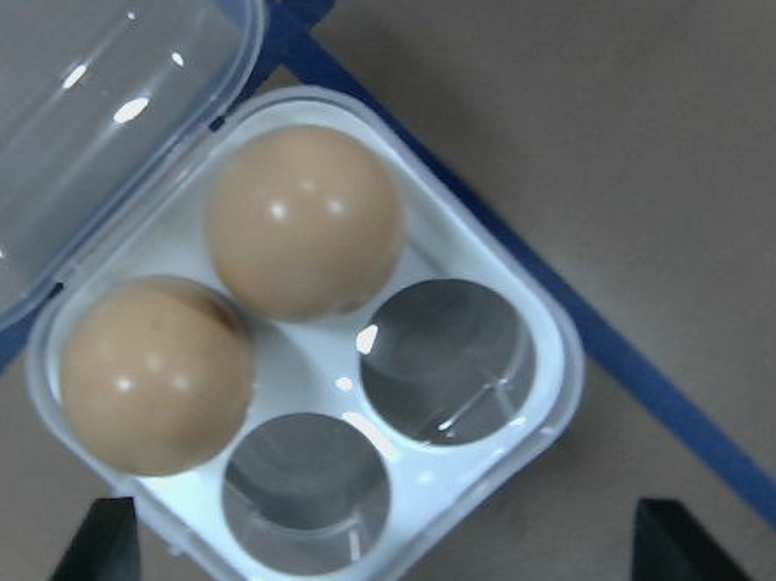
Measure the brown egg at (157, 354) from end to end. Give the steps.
Actual size ≈ 4.1 cm
Edge pixels: (157, 278), (157, 474)
Size in pixels = 474 − 278 = 196 px
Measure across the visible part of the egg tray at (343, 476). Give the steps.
Actual size ≈ 10.6 cm
Edge pixels: (140, 195), (453, 524)
Size in pixels = √((453 − 140)² + (524 − 195)²) = 454 px
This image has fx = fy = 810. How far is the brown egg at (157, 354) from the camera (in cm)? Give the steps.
Distance = focal length × actual size / size in pixels = 810 × 4.1 / 196 = 16.9 cm
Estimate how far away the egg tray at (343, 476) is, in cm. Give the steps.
Distance = focal length × actual size / size in pixels = 810 × 10.6 / 454 = 18.9 cm
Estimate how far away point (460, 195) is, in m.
0.214
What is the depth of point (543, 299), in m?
0.193
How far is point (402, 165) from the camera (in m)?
0.182
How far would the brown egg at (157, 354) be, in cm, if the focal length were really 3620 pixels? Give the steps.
Distance = focal length × actual size / size in pixels = 3620 × 4.1 / 196 = 75.7 cm
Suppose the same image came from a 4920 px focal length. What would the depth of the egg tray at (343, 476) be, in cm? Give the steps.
Distance = focal length × actual size / size in pixels = 4920 × 10.6 / 454 = 114.9 cm
